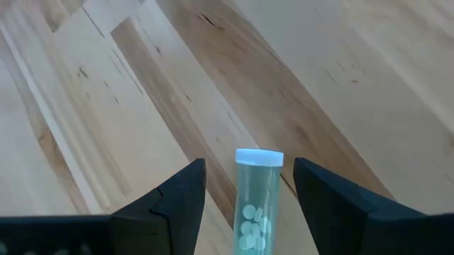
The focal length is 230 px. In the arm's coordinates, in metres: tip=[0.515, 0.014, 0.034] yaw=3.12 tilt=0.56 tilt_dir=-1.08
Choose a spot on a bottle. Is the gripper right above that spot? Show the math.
Bottle: pixel (258, 200)
Spot straight below the gripper: (260, 165)
Error right in the image ~ -0.004 m
Error up in the image ~ -0.021 m
Image right, in the arm's axes = (cos(yaw), sin(yaw)) = (cos(3.12), sin(3.12)) = (-1.000, 0.022)
Image up, in the arm's axes = (-sin(yaw), cos(yaw)) = (-0.022, -1.000)
Move = error right * image right + error up * image up = -0.004 * (-1.000, 0.022) + (-0.021) * (-0.022, -1.000) = (0.004, 0.021) m
Goal = tip + move = (0.515, 0.014) + (0.004, 0.021) = (0.519, 0.035) m
Distance to move = sqrt(0.004**2 + 0.021**2) = 0.021 m
Lined up (within 0.02 m)? 0.021 >= 0.02, so no
